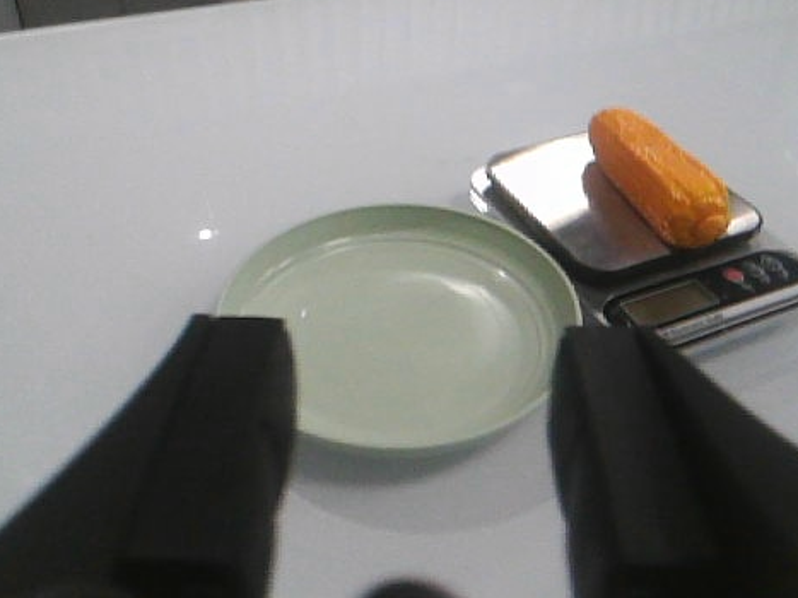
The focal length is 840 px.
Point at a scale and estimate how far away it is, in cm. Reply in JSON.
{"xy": [547, 188], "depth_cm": 54.5}
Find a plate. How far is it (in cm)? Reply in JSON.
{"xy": [429, 313], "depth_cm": 48.7}
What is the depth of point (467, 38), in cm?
84.6
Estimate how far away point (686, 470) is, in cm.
8.8
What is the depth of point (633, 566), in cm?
7.8
